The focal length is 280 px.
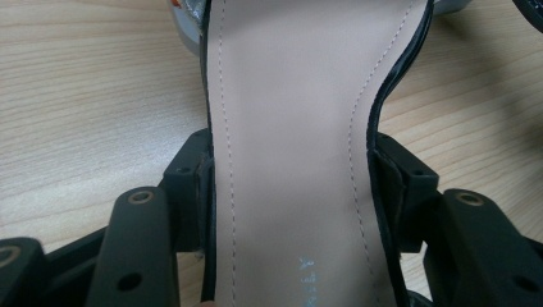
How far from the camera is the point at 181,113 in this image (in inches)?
6.00

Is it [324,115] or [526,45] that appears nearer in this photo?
[324,115]

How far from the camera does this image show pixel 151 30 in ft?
0.518

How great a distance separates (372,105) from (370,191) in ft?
0.087

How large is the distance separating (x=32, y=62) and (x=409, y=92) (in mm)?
224

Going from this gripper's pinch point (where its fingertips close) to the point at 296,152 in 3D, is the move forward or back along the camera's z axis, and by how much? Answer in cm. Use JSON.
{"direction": "back", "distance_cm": 2.5}

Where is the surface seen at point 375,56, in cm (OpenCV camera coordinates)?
(3.4, -3.1, 8.9)

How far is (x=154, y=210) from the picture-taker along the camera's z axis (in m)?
0.069

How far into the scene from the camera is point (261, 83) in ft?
0.301

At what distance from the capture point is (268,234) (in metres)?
0.081

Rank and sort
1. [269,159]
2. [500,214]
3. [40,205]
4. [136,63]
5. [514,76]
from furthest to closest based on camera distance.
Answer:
[514,76]
[136,63]
[40,205]
[269,159]
[500,214]

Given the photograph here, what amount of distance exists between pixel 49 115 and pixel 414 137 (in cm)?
21.3

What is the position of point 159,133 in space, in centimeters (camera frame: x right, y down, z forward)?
(-5.9, -1.1, 14.7)

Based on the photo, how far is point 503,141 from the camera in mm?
206

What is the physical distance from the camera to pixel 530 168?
20.7 cm

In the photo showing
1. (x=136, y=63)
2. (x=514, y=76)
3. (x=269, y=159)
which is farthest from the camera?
(x=514, y=76)

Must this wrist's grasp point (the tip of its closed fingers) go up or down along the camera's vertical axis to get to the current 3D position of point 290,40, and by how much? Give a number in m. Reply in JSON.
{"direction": "up", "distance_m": 0.040}

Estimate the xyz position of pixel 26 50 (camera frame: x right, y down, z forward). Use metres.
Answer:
(-0.124, -0.052, 0.140)

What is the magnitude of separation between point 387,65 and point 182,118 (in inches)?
4.21

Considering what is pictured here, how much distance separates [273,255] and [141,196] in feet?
0.131

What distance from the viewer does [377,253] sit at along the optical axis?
7.7cm

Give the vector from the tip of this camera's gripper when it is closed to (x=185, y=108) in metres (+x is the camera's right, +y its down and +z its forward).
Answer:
(-0.057, -0.027, 0.042)

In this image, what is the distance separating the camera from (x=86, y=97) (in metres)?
0.142

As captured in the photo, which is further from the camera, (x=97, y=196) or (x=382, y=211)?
(x=97, y=196)

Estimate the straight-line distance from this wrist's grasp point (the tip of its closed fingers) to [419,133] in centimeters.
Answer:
12.0

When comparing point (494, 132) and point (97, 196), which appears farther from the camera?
point (494, 132)

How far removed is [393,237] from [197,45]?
133 mm
